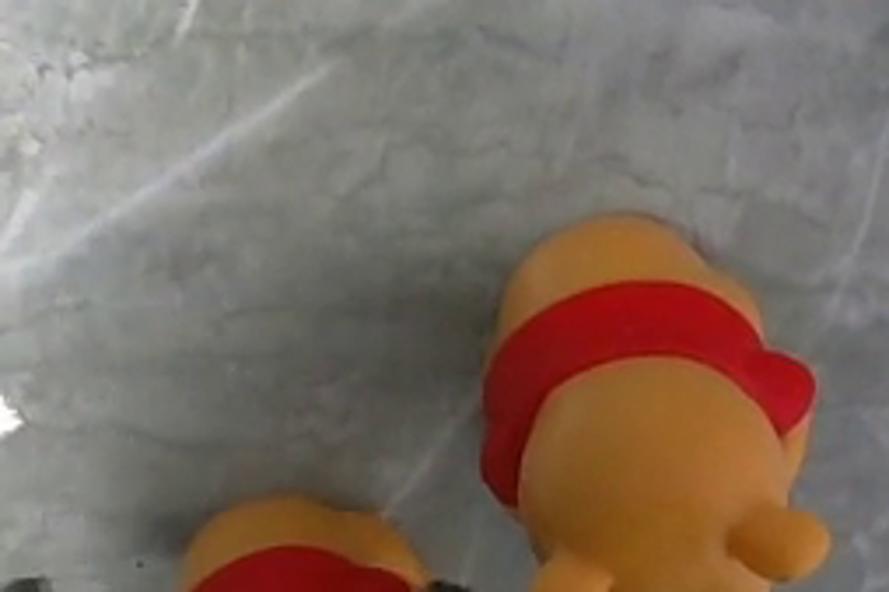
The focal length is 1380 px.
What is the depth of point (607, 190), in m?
0.145
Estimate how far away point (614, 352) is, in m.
0.130
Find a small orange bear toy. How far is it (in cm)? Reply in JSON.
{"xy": [649, 422], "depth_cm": 12.3}
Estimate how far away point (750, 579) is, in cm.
11.9
